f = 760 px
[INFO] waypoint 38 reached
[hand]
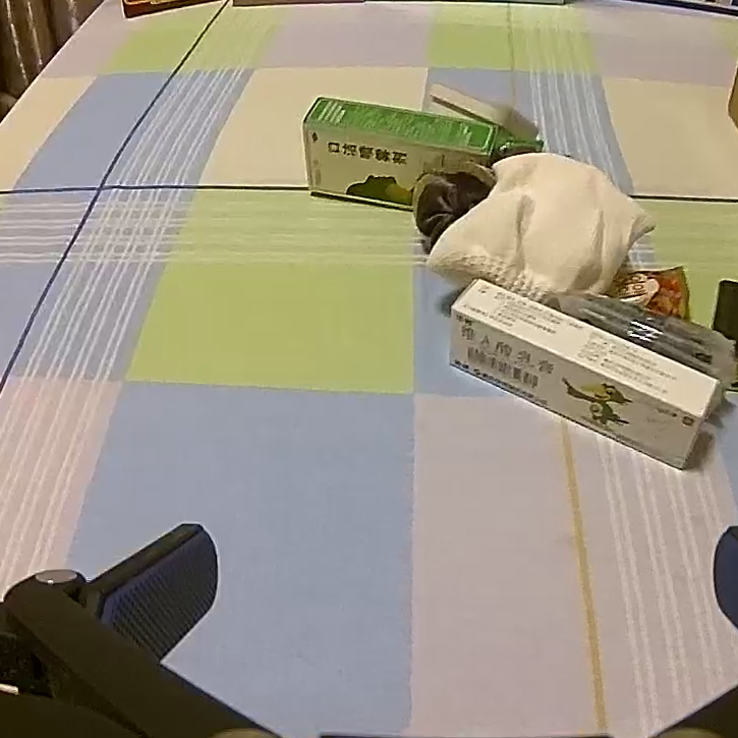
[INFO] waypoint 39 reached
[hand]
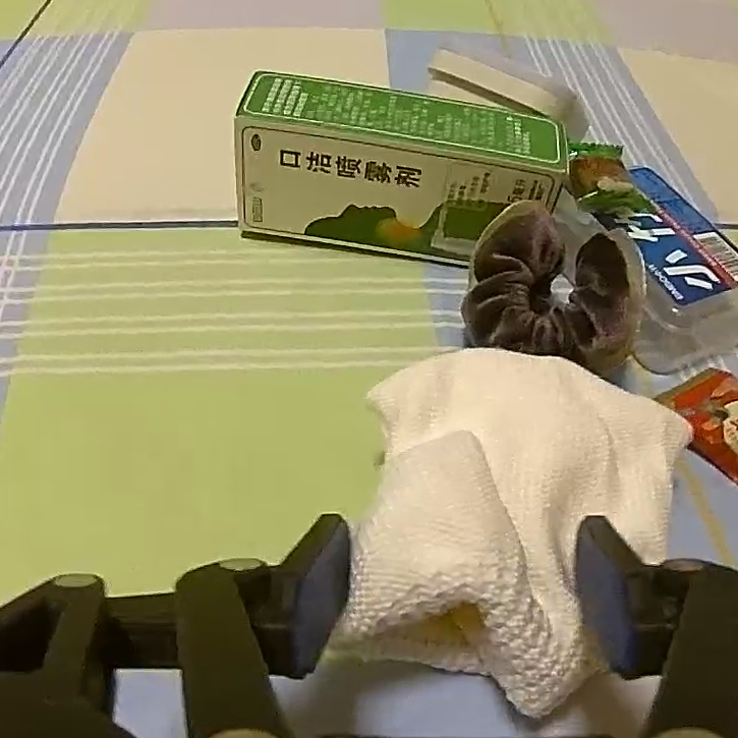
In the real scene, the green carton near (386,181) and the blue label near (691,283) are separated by 4.4 inches, point to point.
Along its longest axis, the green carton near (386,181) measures 4.5 inches.
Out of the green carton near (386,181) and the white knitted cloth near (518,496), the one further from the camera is the green carton.
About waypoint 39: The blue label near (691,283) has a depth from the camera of 10.1 inches.
